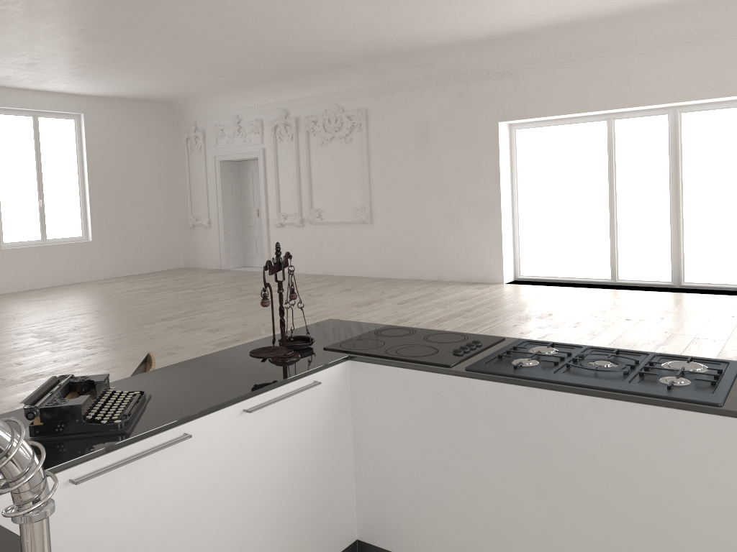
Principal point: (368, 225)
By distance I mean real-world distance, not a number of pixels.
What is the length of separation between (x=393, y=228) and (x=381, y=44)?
10.9ft

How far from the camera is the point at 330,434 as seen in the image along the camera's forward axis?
254 centimetres

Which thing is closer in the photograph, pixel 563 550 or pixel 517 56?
pixel 563 550

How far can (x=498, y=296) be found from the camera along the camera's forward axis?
908cm

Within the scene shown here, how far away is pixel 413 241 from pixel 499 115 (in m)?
2.65

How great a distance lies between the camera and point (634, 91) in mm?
8902

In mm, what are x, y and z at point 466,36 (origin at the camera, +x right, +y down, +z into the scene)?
(1457, -2805, 9438)

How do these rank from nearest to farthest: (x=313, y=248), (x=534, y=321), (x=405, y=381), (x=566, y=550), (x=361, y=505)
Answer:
(x=566, y=550), (x=405, y=381), (x=361, y=505), (x=534, y=321), (x=313, y=248)

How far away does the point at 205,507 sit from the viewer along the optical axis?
203 cm

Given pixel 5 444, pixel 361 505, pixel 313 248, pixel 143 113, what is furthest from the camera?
pixel 143 113

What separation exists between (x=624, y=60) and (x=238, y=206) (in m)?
8.78

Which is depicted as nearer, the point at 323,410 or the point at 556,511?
the point at 556,511

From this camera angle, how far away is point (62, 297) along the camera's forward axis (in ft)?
35.9

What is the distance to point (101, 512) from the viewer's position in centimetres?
174

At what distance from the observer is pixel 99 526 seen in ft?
5.70

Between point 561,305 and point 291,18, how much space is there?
505 cm

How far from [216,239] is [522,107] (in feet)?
24.6

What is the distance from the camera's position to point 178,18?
7.86 meters

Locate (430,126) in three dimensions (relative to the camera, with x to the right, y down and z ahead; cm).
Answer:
(105, -168, 1086)

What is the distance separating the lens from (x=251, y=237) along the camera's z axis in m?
14.4

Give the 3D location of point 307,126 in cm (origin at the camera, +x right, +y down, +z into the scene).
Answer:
(-119, -192, 1240)

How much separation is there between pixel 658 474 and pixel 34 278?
497 inches

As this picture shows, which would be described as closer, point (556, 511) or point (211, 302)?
point (556, 511)
